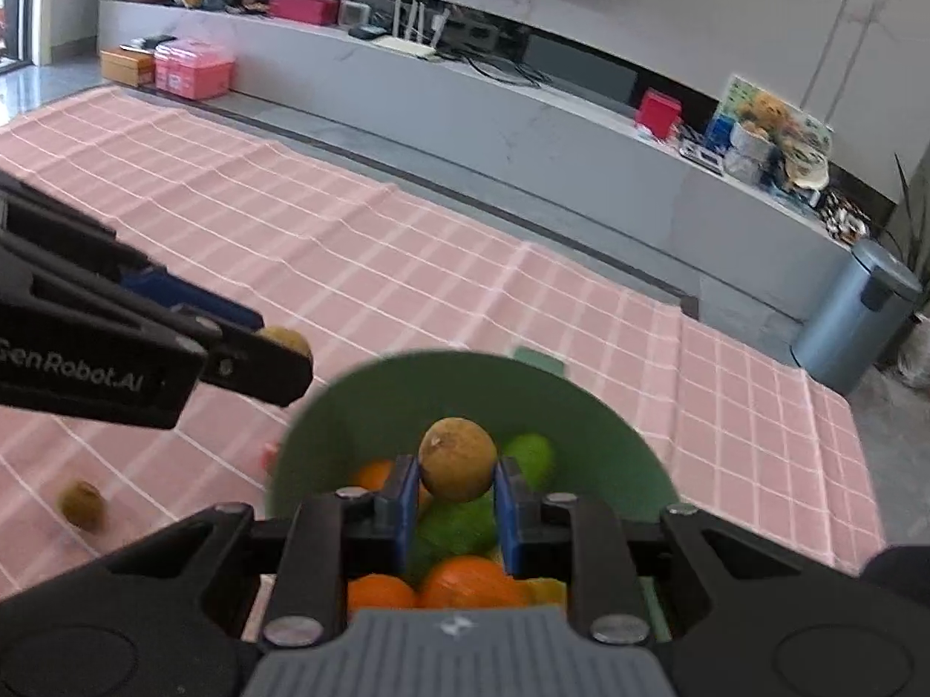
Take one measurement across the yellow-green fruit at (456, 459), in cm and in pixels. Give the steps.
Physical size ≈ 2.4 cm
Endpoints: (447, 500), (465, 419)
Apparent size = √((465 - 447)² + (500 - 419)²) = 83 px
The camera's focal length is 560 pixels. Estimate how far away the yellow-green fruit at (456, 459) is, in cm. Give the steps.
Depth = focal length · physical size / apparent size = 560 · 2.4 / 83 = 16.2 cm
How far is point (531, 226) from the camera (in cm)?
157.6
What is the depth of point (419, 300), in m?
0.47
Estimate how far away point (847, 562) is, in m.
0.34
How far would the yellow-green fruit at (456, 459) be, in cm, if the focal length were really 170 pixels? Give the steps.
Depth = focal length · physical size / apparent size = 170 · 2.4 / 83 = 4.9 cm
